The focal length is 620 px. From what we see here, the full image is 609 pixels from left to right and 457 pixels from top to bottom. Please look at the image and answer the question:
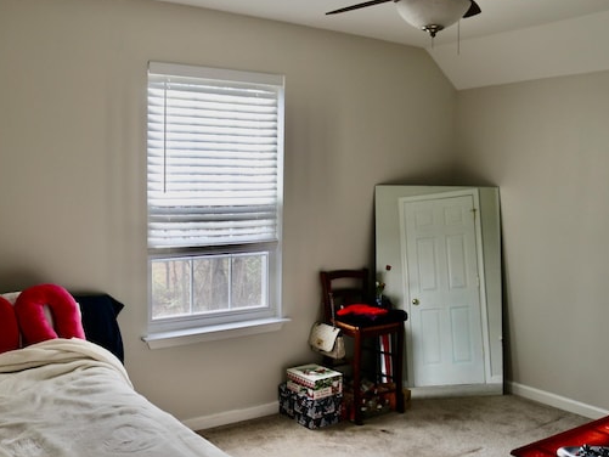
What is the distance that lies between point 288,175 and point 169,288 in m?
1.07

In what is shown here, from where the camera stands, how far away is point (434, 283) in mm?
4538

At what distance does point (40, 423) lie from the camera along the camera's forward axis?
6.66 feet

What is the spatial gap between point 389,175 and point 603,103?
4.85 feet

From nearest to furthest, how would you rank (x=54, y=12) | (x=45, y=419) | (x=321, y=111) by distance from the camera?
(x=45, y=419) → (x=54, y=12) → (x=321, y=111)

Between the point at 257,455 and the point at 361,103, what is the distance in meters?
2.47

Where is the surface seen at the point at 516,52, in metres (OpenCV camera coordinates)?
(1.44, -1.19, 4.29)

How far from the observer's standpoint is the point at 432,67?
4.87m

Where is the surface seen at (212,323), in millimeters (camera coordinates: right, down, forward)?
(-583, 601, 3914)

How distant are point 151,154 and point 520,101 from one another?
2.66 m

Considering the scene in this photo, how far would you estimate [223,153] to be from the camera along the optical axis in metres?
3.86

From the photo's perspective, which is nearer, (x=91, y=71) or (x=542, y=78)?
(x=91, y=71)

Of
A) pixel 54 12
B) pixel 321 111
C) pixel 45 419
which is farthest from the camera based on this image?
pixel 321 111

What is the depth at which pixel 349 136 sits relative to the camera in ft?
14.5

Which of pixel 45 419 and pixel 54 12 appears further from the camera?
pixel 54 12

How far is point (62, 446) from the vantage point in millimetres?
1841

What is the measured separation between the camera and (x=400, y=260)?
453cm

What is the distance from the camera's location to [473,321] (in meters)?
4.56

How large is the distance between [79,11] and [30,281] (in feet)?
4.77

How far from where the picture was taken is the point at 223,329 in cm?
385

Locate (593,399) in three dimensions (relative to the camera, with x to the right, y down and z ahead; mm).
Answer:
(1902, 1124, 4156)

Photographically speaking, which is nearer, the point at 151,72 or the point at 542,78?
the point at 151,72

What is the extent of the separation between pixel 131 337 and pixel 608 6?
3.26 metres
